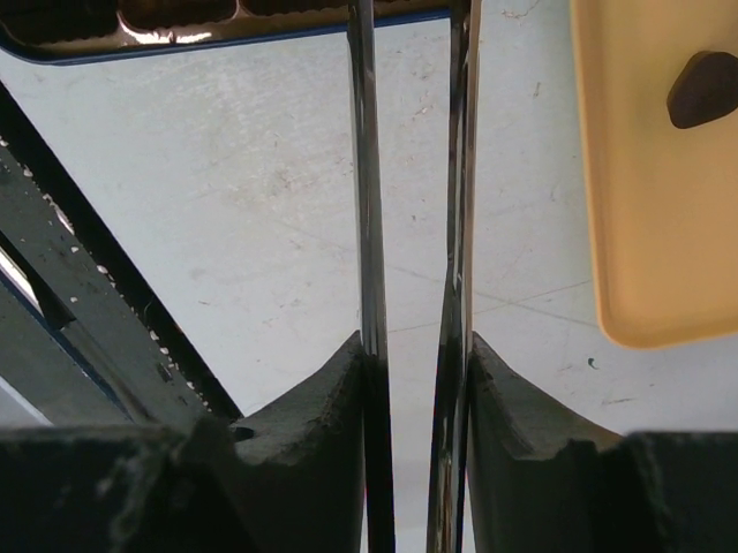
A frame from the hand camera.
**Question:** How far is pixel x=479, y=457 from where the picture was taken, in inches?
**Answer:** 4.3 inches or so.

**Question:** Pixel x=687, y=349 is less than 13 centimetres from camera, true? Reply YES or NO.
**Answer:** NO

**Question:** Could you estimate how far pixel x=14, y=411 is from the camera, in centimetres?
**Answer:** Roughly 38.4 centimetres.

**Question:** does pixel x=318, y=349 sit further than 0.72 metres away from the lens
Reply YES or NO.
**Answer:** NO

